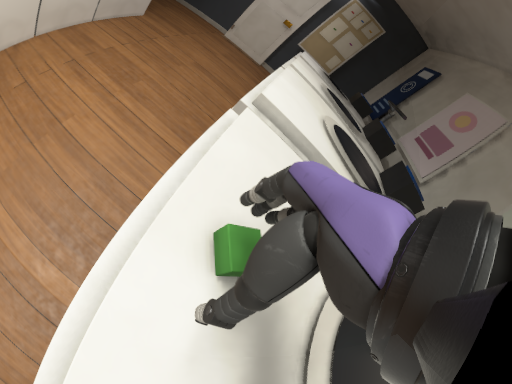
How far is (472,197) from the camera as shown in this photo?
92.4cm

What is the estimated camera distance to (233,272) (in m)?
0.213

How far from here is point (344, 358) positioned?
266mm

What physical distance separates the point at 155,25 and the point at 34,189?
8.592 feet

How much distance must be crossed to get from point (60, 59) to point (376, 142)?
2.890 m

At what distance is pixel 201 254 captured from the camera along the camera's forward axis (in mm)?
233

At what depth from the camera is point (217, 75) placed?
7.572 feet

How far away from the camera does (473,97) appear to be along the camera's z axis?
1156 mm

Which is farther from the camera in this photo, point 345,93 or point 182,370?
point 345,93

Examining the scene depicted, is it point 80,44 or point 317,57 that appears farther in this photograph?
point 317,57

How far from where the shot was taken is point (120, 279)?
0.159 metres

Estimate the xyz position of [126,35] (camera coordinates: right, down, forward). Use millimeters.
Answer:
(-1425, -1722, 1538)

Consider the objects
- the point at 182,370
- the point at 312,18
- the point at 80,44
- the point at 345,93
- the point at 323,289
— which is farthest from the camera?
the point at 345,93

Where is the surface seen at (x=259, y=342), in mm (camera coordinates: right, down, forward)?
(4, 191, 219)

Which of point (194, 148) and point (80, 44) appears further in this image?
point (80, 44)

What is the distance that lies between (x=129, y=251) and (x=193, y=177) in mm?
130

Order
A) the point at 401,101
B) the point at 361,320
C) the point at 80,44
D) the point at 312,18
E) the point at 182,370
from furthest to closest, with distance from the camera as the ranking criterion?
the point at 312,18, the point at 401,101, the point at 80,44, the point at 182,370, the point at 361,320

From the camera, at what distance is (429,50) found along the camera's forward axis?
233.8 cm

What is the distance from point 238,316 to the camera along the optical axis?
101 mm

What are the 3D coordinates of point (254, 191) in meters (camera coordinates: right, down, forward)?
(-0.001, 0.000, 0.172)

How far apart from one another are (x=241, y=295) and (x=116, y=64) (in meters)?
2.088

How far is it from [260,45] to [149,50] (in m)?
2.352

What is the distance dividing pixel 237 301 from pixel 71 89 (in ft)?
5.739
